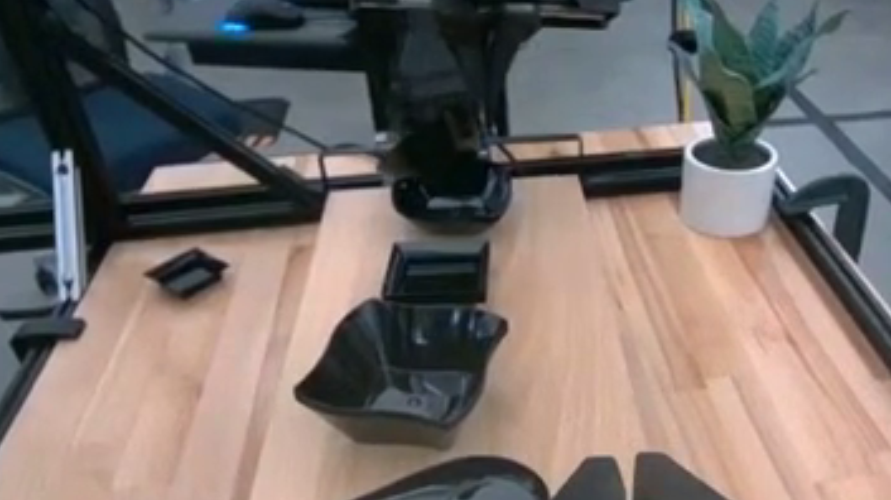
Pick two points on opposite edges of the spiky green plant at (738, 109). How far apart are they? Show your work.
Real size ≈ 15.0 cm
Edges: (727, 168), (758, 15)
Size in the image = √((758 - 727)² + (168 - 15)²) = 156 px
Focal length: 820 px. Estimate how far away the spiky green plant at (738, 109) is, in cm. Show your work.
Depth = focal length · real size / size in the image = 820 · 15.0 / 156 = 78.8 cm
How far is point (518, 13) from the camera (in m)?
0.529
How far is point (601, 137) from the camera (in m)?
1.038
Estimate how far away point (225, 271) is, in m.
0.827
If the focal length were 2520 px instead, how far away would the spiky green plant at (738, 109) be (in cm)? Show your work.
Depth = focal length · real size / size in the image = 2520 · 15.0 / 156 = 242.3 cm
